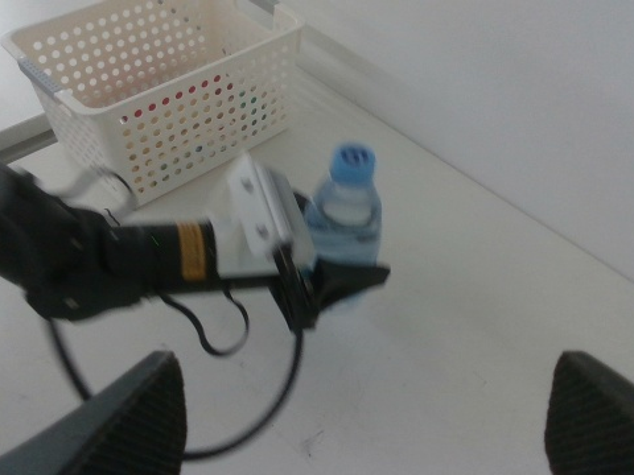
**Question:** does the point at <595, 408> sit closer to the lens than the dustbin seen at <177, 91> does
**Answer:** yes

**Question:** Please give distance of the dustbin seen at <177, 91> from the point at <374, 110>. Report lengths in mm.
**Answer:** Estimated: 297 millimetres.

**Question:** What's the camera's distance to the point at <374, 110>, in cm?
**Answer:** Roughly 79 centimetres from the viewpoint.

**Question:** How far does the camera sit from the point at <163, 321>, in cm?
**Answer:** Depth: 56 centimetres.

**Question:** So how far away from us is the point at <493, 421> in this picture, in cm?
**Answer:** I'd say 51 centimetres.

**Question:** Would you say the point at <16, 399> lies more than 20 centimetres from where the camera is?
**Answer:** yes

